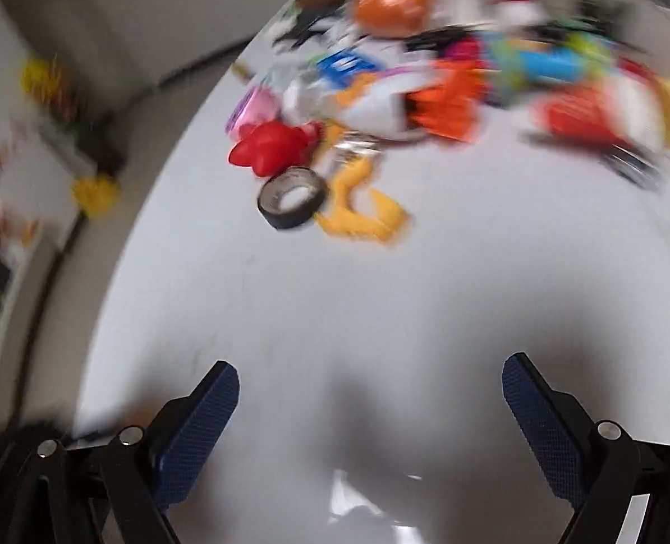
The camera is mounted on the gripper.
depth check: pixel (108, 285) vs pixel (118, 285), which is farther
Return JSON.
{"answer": "pixel (108, 285)"}
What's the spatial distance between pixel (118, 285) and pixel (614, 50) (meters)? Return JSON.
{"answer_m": 0.492}
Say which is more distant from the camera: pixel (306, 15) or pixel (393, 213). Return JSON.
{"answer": "pixel (306, 15)"}
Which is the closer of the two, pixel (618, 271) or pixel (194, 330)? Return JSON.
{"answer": "pixel (618, 271)"}
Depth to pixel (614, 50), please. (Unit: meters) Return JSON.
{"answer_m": 0.163}
